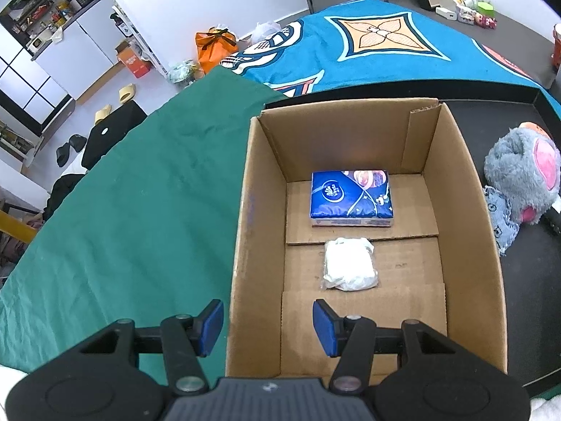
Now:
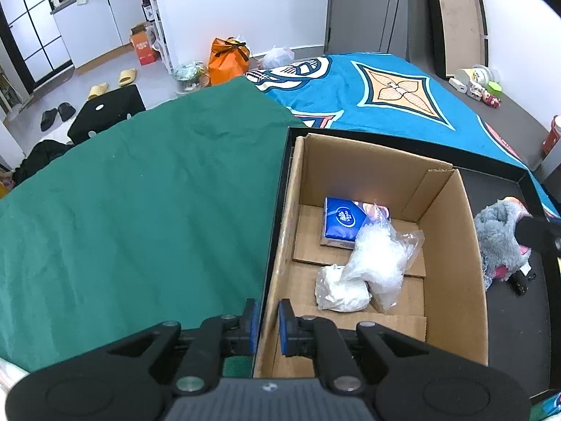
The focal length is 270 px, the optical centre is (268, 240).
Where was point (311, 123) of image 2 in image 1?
[292, 92]
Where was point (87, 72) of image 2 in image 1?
[89, 100]
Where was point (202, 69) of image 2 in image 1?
[194, 66]
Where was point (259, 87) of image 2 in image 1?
[236, 71]
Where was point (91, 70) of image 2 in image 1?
[91, 96]
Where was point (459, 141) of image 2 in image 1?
[458, 71]
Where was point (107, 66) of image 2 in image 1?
[105, 89]
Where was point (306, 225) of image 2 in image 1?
[296, 204]
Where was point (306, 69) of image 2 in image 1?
[279, 39]
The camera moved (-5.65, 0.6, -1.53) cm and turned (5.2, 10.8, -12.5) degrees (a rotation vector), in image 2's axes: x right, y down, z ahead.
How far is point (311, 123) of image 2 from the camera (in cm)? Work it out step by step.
In image 1: (292, 92)
Lens distortion: too large to triangulate
Depth by eye ≈ 38.6 cm
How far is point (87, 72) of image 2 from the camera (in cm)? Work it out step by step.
In image 1: (89, 100)
Lens distortion: too large to triangulate
Depth by eye ≈ 163.7 cm
